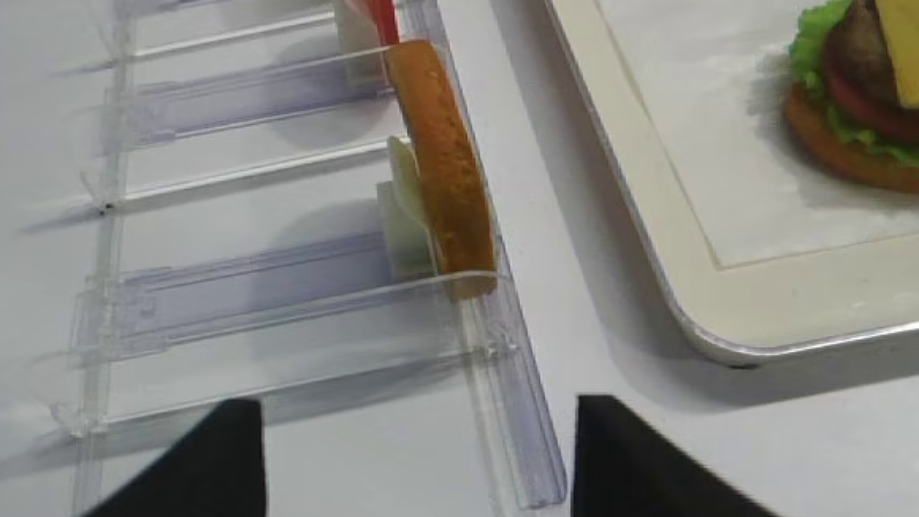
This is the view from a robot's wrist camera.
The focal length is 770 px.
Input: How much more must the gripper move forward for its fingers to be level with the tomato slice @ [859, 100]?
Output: Approx. 218 millimeters
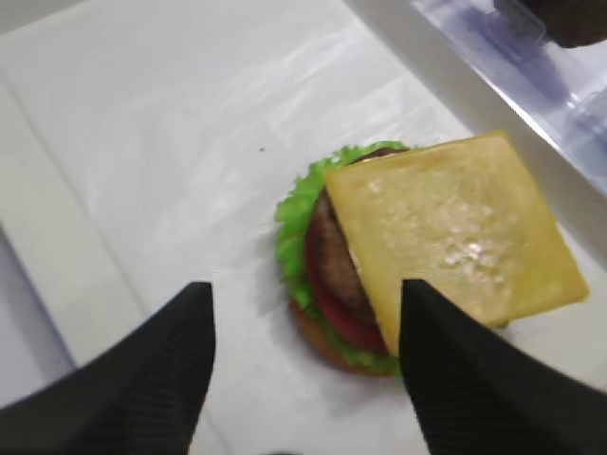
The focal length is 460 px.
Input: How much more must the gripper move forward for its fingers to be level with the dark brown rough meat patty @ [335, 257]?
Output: Approx. 68 millimeters
